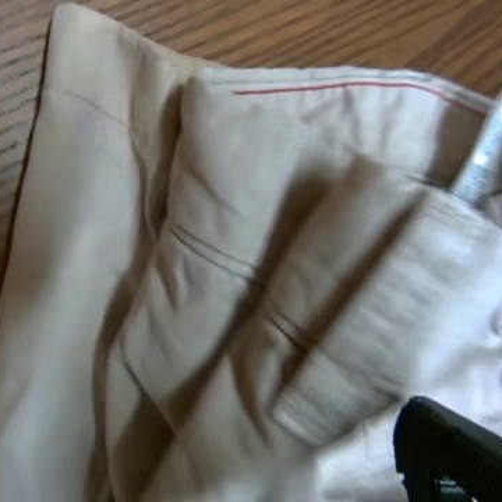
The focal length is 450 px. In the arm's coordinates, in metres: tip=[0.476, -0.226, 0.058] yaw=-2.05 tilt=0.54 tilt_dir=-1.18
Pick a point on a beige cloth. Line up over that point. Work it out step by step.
Beige cloth: at (262, 286)
Spot straight below the gripper: (118, 344)
Offset right in the picture ≈ 0.052 m
Offset up in the picture ≈ 0.018 m
Picture right, in the arm's axes = (cos(yaw), sin(yaw)) = (cos(-2.05), sin(-2.05)) = (-0.461, -0.887)
Picture up, in the arm's axes = (-sin(yaw), cos(yaw)) = (0.887, -0.461)
Move = offset right × picture right + offset up × picture up = 0.052 × (-0.461, -0.887) + 0.018 × (0.887, -0.461) = (-0.008, -0.054) m
Goal = tip + move = (0.476, -0.226) + (-0.008, -0.054) = (0.468, -0.280) m
Length of the move = √((-0.008)² + (-0.054)²) = 0.055 m
Lined up before moving (within 0.02 m)? 0.055 ≥ 0.02, so no
